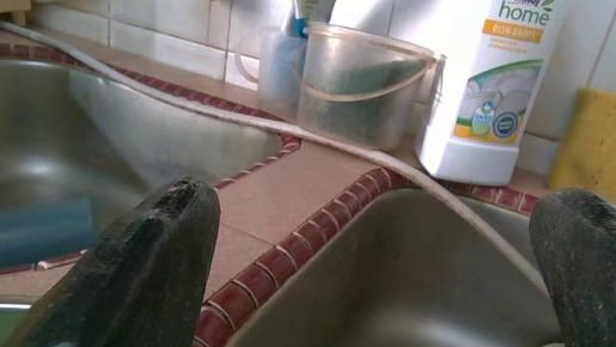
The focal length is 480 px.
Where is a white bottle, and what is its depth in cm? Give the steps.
Position in the image: (517, 7)
Edge pixels: (464, 25), (550, 53)
Apparent span = sqrt((550 - 464)^2 + (53 - 25)^2) = 90 px
Physical span ≈ 6.9 cm
Distance = focal length * physical span / apparent span = 480 * 6.9 / 90 = 36.8 cm
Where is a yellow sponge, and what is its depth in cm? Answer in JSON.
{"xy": [613, 131], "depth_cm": 40.2}
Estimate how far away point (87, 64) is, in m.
0.55
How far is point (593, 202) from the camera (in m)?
0.09
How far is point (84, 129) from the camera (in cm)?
57.7
